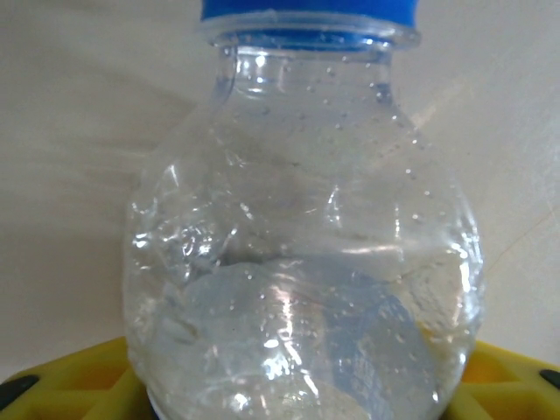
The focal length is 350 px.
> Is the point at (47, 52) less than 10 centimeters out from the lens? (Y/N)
Y
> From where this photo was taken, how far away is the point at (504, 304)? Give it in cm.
Somewhere near 11.2 centimeters.
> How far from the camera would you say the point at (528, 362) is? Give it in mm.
The depth is 66 millimeters.
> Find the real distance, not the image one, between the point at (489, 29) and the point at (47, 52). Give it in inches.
Straight line: 3.9 inches.
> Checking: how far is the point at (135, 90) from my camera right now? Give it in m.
The point at (135, 90) sits about 0.077 meters away.
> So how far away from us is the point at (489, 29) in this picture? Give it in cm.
It's 7.9 centimeters away.
